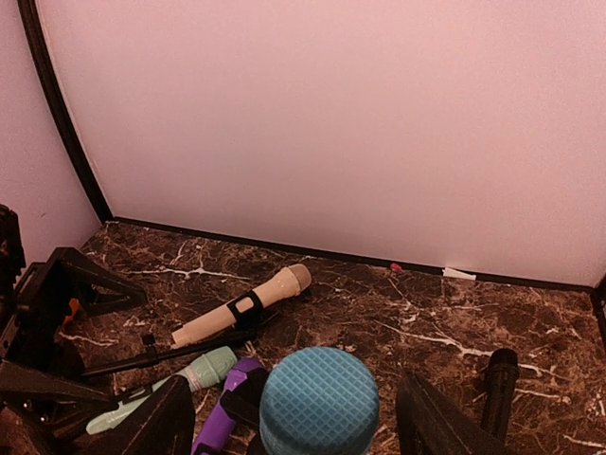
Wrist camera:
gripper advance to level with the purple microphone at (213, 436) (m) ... 0.12
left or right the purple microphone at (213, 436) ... left
